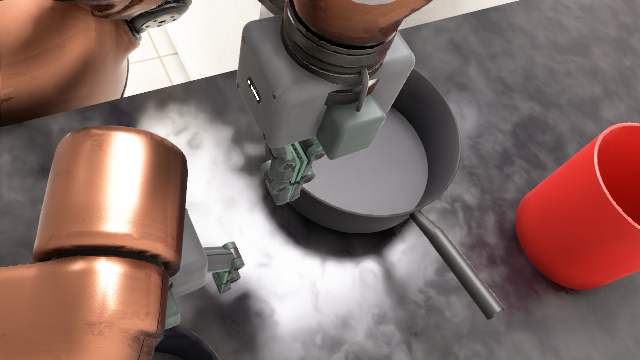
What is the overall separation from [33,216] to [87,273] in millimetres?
392

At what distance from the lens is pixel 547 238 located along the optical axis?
634 millimetres

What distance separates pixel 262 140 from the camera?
0.681m

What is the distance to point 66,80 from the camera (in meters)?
0.642

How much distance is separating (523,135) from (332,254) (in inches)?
15.17

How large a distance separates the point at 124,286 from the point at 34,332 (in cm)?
4.3

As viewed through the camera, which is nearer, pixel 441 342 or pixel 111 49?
pixel 441 342

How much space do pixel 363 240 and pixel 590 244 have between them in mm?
267

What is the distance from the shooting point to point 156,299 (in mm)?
256

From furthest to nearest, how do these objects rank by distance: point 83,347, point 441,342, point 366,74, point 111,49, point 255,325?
1. point 111,49
2. point 441,342
3. point 255,325
4. point 366,74
5. point 83,347

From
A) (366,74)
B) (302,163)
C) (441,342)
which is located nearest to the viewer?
(366,74)

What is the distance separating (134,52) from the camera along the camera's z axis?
186.3 centimetres

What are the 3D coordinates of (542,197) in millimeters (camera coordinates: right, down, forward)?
(289, 23, 647)

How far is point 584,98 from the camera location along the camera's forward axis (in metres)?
0.860

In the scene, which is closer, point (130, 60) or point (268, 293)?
point (268, 293)

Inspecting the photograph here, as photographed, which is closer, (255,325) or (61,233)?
(61,233)

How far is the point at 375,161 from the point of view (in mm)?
698

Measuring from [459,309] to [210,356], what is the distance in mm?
320

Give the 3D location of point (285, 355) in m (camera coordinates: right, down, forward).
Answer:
(-0.038, 0.195, 0.553)

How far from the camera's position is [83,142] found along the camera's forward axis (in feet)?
0.876

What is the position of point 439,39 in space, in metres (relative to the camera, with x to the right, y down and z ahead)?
(0.205, -0.241, 0.854)

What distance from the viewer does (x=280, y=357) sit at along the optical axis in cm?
55.1

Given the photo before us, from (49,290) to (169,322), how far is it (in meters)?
0.151
